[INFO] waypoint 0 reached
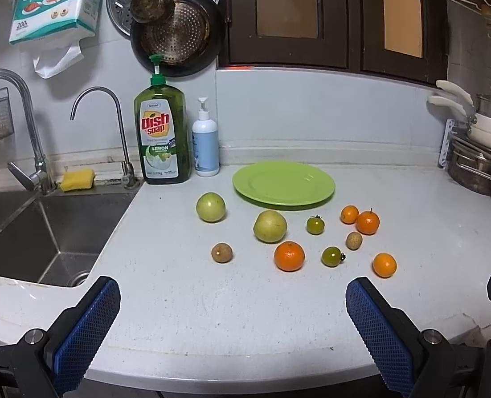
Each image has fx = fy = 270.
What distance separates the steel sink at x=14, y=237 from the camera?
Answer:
49.7 centimetres
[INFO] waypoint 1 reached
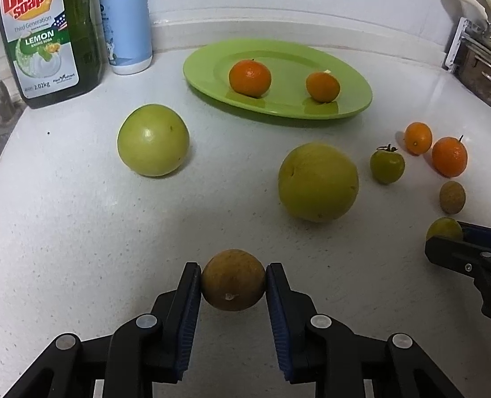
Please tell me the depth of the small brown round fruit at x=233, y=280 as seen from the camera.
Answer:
10.5 centimetres
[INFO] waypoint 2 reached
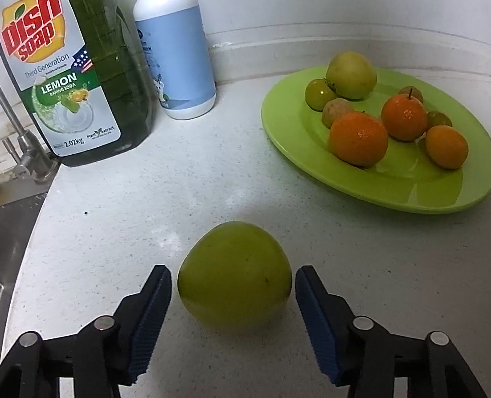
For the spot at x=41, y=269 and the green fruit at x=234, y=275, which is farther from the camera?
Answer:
The spot at x=41, y=269
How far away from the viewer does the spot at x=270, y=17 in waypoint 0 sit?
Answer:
63.3 centimetres
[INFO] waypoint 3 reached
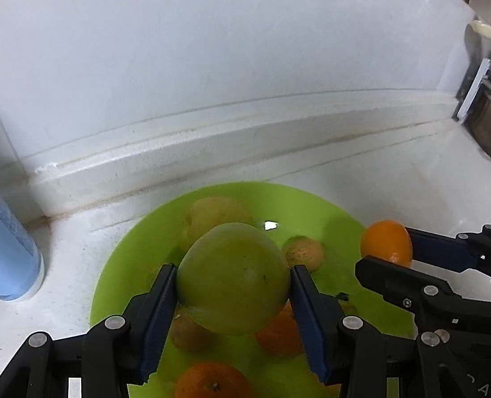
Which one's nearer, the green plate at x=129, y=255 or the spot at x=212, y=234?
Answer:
The spot at x=212, y=234
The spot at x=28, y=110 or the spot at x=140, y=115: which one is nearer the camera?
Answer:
The spot at x=28, y=110
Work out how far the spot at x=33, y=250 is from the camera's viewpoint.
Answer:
15.7 centimetres
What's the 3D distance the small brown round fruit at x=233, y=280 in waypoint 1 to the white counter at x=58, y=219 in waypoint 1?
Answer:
13.7 centimetres
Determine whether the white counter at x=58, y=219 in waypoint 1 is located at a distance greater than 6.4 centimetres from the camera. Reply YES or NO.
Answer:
YES
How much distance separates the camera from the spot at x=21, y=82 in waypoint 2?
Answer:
15.8 centimetres
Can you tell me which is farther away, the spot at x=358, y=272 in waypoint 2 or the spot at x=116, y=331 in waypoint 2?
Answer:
The spot at x=358, y=272 in waypoint 2
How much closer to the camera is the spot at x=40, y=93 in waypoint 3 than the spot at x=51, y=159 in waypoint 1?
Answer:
5.4 centimetres
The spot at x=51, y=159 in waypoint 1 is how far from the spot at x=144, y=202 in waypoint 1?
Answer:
11.3 centimetres
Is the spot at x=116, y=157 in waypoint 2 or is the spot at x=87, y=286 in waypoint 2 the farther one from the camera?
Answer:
The spot at x=116, y=157 in waypoint 2
